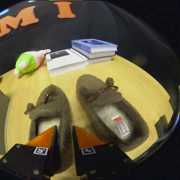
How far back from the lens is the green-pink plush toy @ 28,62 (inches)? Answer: 10.4 inches
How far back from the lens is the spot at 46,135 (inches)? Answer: 3.5 inches
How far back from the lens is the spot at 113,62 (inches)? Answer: 16.4 inches
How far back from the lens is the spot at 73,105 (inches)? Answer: 8.0 inches
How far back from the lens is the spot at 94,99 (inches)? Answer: 6.0 inches
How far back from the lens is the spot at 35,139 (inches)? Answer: 2.8 inches
